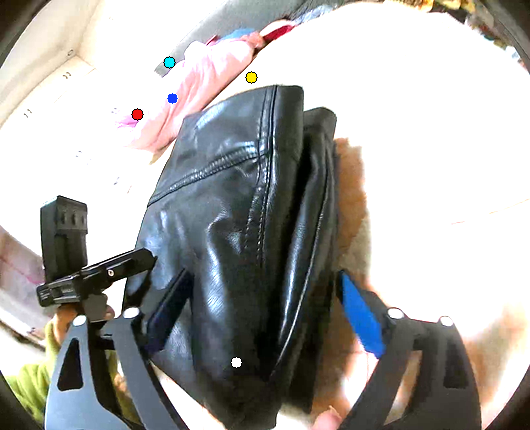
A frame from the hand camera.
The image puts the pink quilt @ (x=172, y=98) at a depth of 31.1 inches.
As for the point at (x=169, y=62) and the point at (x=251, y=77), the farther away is the point at (x=169, y=62).
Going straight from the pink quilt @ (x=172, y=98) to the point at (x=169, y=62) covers 54.8 inches.
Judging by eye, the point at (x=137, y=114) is 36.8 inches from the camera.
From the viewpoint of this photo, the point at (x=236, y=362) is 3.2 inches away.
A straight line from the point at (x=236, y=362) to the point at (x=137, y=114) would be 52.2 inches long.
